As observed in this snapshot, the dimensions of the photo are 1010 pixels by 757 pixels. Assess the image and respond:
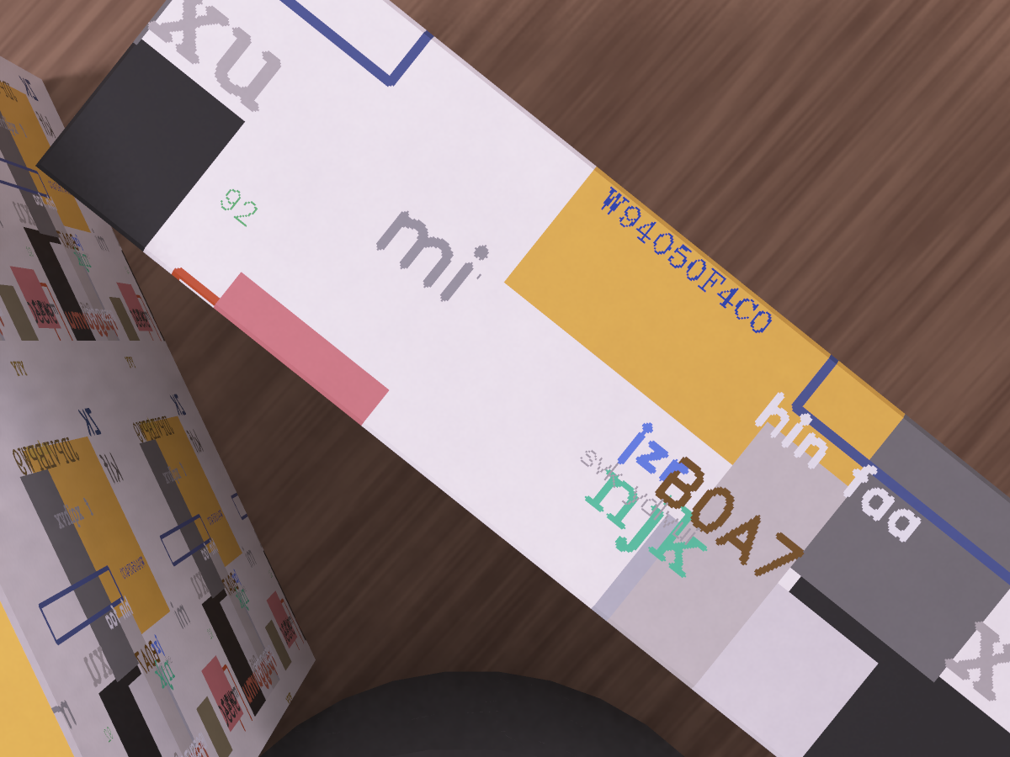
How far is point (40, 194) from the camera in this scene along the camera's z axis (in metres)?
0.377

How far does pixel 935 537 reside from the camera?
28.0cm

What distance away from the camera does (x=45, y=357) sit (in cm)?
32.0

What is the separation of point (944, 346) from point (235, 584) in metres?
0.198

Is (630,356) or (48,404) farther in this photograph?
(48,404)

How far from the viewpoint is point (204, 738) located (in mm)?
307

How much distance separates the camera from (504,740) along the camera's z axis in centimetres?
35.8

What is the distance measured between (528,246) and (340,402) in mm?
41

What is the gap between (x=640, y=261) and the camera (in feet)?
0.914

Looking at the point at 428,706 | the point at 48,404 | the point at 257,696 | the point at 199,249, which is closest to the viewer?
the point at 199,249

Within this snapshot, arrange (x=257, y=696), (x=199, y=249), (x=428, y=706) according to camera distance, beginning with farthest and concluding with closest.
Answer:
(x=428, y=706)
(x=257, y=696)
(x=199, y=249)

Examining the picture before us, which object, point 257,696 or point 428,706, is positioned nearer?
point 257,696

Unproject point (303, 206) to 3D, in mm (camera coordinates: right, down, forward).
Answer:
(-34, -29, 278)

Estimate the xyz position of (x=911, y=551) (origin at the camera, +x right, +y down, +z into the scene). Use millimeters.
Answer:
(69, 30, 280)

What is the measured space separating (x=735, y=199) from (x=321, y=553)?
14.6 cm

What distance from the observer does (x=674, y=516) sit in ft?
0.917

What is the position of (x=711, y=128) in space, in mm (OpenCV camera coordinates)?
(55, -67, 439)

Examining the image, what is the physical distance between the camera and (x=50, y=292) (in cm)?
34.6

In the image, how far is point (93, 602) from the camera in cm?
28.0

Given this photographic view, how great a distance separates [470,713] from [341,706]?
0.190ft

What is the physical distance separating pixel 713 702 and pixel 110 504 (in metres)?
0.122

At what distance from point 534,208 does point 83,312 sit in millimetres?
133
